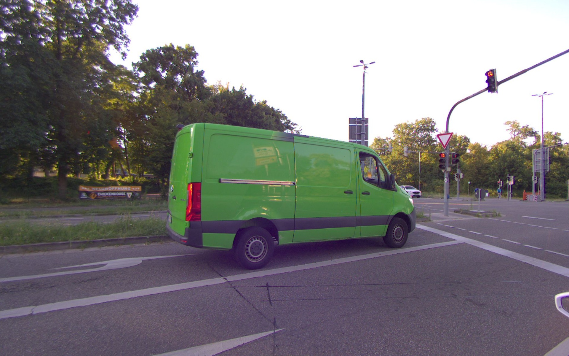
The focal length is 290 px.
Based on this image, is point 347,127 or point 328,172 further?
point 347,127

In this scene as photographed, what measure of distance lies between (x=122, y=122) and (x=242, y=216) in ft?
153

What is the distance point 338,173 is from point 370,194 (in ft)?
3.22

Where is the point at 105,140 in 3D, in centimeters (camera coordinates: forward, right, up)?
(2084, -1295, 270)

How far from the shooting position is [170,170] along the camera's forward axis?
508cm

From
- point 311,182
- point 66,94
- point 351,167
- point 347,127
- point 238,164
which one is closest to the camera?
point 238,164

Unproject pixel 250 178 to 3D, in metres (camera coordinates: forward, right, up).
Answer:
(4.92, -0.61, 0.03)

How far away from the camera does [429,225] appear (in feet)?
33.5

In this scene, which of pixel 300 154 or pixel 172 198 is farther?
pixel 300 154

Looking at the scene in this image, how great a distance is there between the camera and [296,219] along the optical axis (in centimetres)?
532

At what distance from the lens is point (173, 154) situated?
493cm

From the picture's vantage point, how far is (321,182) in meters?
5.68

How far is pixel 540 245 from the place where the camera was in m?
7.05

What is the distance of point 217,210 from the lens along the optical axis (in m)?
4.59

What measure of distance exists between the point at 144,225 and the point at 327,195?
184 inches

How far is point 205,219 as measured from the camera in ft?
14.8

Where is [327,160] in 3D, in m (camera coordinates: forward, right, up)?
(5.79, 0.80, 0.36)

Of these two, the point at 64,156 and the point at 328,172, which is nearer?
the point at 328,172

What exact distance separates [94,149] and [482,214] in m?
25.0

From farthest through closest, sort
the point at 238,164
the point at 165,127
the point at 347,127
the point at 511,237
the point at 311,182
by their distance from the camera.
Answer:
the point at 347,127
the point at 165,127
the point at 511,237
the point at 311,182
the point at 238,164

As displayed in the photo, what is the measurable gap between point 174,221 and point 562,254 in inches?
311

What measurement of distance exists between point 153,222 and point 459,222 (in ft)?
35.0

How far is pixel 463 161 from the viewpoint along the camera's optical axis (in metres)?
66.0
